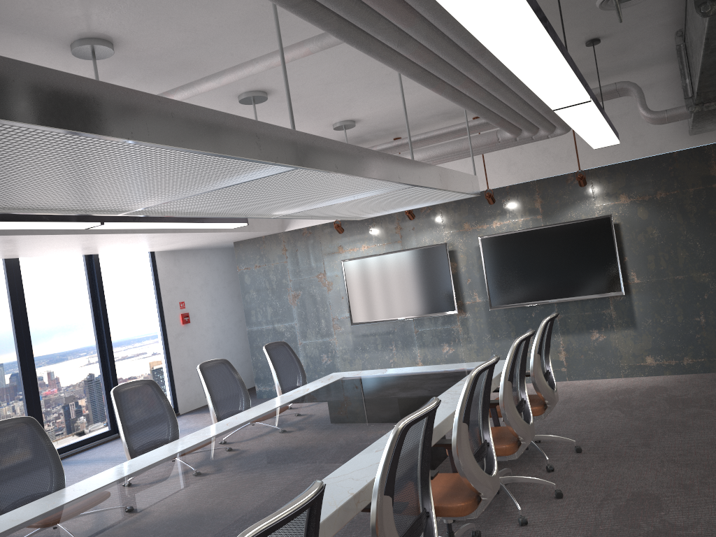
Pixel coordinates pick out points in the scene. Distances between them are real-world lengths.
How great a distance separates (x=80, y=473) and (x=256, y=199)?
455 centimetres

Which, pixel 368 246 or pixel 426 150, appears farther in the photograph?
pixel 368 246

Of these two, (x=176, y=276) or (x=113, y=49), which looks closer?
(x=113, y=49)

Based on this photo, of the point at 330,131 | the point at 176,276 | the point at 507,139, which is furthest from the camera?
the point at 176,276

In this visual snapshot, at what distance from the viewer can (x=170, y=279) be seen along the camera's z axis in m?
9.80

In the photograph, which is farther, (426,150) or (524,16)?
(426,150)

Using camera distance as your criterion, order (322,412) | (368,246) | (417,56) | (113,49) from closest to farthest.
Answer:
(417,56) → (113,49) → (322,412) → (368,246)

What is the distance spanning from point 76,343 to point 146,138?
687 cm

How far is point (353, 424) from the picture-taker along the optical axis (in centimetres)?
403

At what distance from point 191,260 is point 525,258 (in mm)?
5481

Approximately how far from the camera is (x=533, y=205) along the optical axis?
306 inches

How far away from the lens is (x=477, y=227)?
8121mm

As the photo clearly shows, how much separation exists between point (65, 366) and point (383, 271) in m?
4.38

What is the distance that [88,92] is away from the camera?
2048 millimetres

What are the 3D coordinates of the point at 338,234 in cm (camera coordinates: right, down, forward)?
(-29, -50, 908)

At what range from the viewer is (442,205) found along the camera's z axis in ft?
27.3

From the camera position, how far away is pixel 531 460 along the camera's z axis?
504cm

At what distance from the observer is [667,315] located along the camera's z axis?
716 cm

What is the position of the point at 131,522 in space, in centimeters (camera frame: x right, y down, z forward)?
(-104, 116, 283)

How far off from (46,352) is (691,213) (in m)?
7.94

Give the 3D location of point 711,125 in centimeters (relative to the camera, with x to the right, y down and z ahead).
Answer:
(367, -148, 644)

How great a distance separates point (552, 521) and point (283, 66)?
10.3 ft

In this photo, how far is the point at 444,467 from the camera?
5.20m
